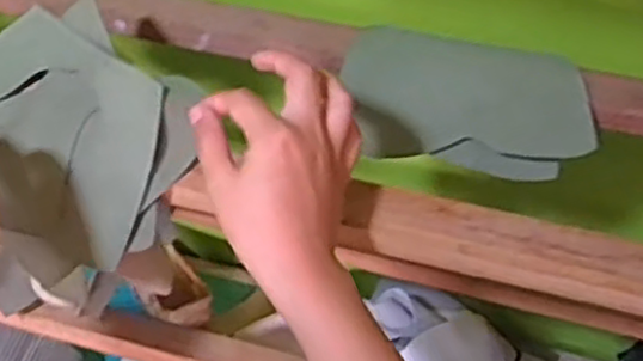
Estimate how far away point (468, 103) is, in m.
0.56
